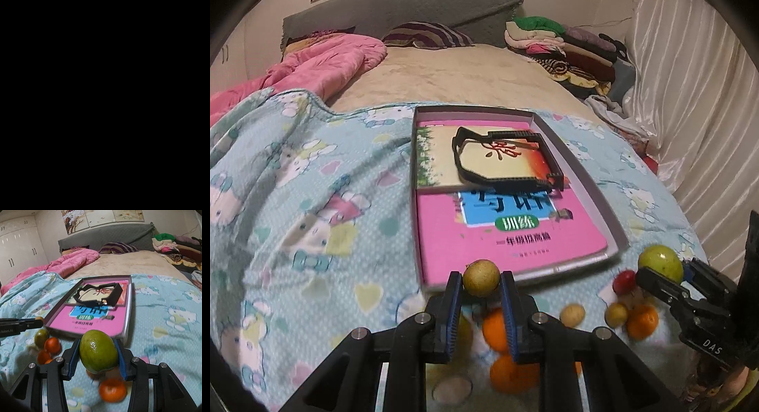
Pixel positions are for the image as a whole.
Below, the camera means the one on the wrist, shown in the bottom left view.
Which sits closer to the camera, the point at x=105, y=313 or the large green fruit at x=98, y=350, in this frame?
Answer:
the large green fruit at x=98, y=350
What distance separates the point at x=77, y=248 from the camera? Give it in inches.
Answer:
68.0 inches
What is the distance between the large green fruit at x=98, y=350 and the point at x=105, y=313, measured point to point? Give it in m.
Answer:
0.173 meters
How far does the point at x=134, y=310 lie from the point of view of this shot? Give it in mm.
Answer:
241 millimeters
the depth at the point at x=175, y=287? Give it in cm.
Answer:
29.0 centimeters
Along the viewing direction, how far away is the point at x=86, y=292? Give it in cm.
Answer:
34.8 centimeters
